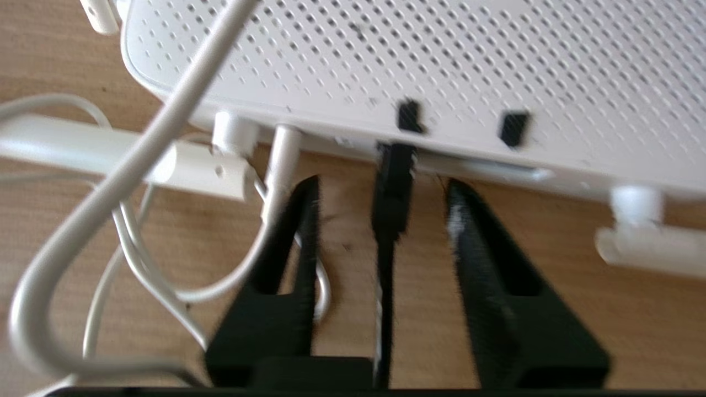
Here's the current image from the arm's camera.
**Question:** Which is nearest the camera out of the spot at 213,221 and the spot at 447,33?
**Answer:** The spot at 447,33

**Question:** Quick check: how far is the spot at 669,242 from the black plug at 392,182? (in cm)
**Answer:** 10.0cm

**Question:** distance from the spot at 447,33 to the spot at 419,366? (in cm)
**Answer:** 12.5cm

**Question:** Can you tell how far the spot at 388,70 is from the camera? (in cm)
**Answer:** 11.9cm

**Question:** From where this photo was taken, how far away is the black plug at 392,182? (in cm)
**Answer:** 12.1cm

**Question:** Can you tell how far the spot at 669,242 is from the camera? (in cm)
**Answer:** 12.4cm

